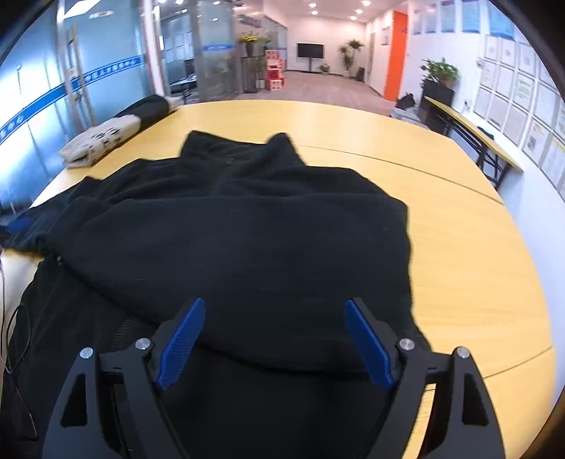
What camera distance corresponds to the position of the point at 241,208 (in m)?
0.192

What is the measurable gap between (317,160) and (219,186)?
0.506ft

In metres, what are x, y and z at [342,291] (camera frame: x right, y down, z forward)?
(0.048, 0.035, 0.143)

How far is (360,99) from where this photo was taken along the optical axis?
123.16 inches

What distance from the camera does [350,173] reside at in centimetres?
23.9

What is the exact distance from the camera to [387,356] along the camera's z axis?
6.3 centimetres

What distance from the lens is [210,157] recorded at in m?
0.285

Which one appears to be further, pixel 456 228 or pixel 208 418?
pixel 456 228

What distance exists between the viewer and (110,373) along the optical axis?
0.047 metres

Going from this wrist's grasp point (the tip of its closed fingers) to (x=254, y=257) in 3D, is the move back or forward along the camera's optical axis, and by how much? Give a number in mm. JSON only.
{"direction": "forward", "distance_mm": 32}

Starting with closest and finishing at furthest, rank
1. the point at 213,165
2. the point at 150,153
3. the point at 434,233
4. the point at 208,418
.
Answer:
the point at 208,418, the point at 434,233, the point at 213,165, the point at 150,153

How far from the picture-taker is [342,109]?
48.0 centimetres

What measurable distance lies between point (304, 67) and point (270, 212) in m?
7.100

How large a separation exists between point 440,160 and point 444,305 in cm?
36.0

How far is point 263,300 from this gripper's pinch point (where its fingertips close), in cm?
1.4

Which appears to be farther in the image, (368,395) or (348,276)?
(348,276)

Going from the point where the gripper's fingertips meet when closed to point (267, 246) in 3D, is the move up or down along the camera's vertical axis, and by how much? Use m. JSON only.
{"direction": "up", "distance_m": 0.033}

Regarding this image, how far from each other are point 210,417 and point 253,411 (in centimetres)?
2.7

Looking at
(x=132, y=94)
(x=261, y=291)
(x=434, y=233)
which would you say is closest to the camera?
(x=261, y=291)

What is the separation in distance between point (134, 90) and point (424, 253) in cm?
241.0

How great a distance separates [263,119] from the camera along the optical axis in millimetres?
418

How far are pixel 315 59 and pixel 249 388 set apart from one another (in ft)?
23.925

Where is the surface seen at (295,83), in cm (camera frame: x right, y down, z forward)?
(47.1, -342.6, 377.7)

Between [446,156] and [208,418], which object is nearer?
[208,418]

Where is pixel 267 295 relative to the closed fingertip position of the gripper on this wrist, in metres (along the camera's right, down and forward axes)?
(-0.005, -0.001, 0.013)

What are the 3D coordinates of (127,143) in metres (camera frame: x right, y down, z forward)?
(-0.362, -0.242, 0.406)

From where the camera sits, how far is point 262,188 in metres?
0.230
